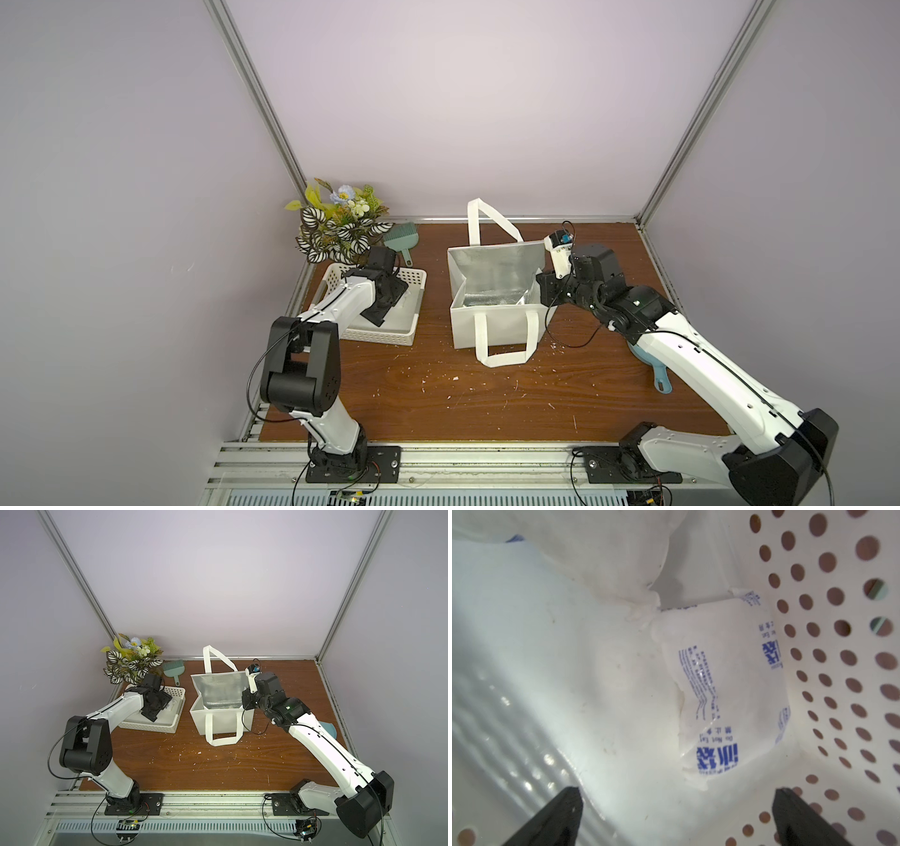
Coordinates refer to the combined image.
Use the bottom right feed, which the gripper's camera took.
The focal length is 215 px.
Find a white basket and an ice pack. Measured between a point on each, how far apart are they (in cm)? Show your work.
White basket: at (836, 661), depth ≈ 11.2 cm
Ice pack: at (729, 701), depth ≈ 11.6 cm
Offset in the image plane ≈ 5.9 cm
Depth offset = 11.6 - 11.2 = 0.4 cm
Straight-line distance = √(offset in the image plane² + depth offset²) = √(5.9² + 0.4²) = 5.9 cm
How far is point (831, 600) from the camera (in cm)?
10.1
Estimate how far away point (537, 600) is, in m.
0.109
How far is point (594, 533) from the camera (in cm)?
7.8
